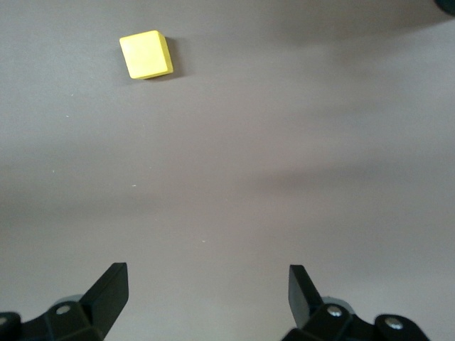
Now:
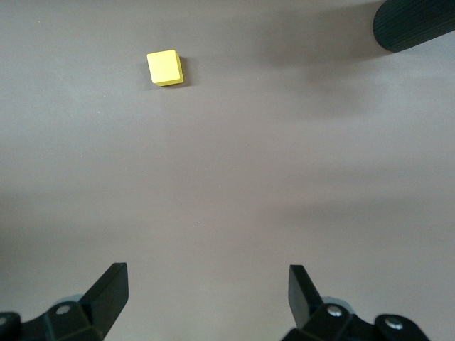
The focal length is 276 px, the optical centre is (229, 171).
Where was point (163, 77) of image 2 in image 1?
[144, 70]
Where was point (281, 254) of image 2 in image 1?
hidden
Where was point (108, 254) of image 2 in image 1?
hidden
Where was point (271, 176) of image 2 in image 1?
[289, 185]
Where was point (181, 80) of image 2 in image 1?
[170, 71]
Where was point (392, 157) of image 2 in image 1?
[440, 156]
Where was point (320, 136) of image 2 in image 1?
[351, 134]
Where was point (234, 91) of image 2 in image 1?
[241, 82]
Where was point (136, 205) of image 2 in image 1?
[126, 225]
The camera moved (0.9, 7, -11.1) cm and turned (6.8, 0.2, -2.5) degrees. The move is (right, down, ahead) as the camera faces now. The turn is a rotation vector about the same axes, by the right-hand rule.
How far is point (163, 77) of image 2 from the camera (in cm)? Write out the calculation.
In image 1: (144, 70)
Lens distortion: small
Corrected for the turn = (144, 70) rotated by (-6.8, -0.2, 2.5) degrees = (150, 102)
Shift in y = 102 - 77 = 25 px
Pixels from centre = 102 - 171 = -69 px
Depth = (focal length · move down - pixels from centre · move ahead) / shift = (276 · 7 - (-69) · (-11.1)) / 25 = (1932 - 765.9) / 25 = 1166.1 / 25 = 46.6 cm
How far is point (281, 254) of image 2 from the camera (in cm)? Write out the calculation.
In image 1: hidden, so can't triangulate
Depth by eye ≈ 58.8 cm
